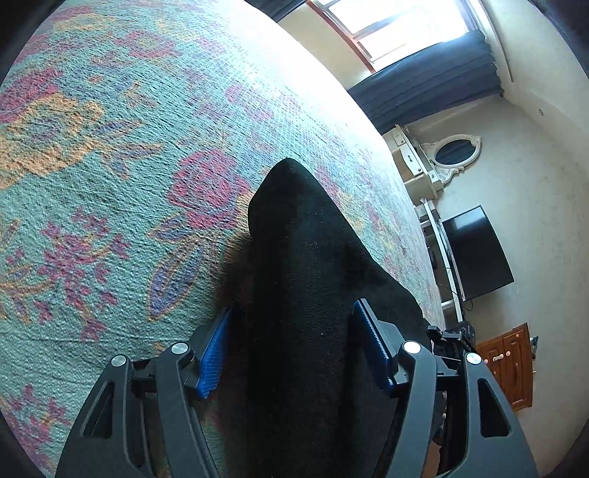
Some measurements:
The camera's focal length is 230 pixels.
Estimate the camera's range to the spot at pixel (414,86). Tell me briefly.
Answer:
It's about 227.4 cm away.
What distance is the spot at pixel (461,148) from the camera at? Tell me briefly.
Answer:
Around 233.4 cm.
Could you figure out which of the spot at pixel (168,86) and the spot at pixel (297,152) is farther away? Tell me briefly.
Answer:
The spot at pixel (297,152) is further.
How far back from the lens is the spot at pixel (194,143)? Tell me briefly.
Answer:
12.1 cm.
